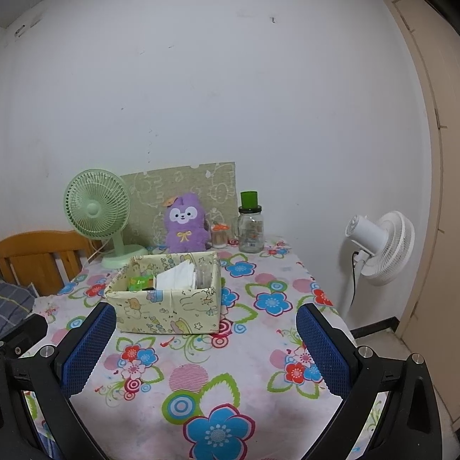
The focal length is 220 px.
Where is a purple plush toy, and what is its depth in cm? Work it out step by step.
Pixel: (186, 235)
Opposite edges: (164, 224), (204, 221)
Size in pixels = sqrt((204 - 164)^2 + (224 - 221)^2) = 40 px
True size ≈ 12.9 cm
Depth = focal length * true size / size in pixels = 220 * 12.9 / 40 = 71.0 cm
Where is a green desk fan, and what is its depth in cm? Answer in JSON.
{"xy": [96, 197], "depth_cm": 55.0}
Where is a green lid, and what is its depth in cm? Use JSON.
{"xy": [249, 198], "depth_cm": 62.6}
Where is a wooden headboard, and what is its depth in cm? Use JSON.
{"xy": [29, 251], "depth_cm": 83.4}
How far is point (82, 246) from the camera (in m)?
0.809
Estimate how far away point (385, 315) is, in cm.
94.3
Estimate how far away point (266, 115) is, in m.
0.650
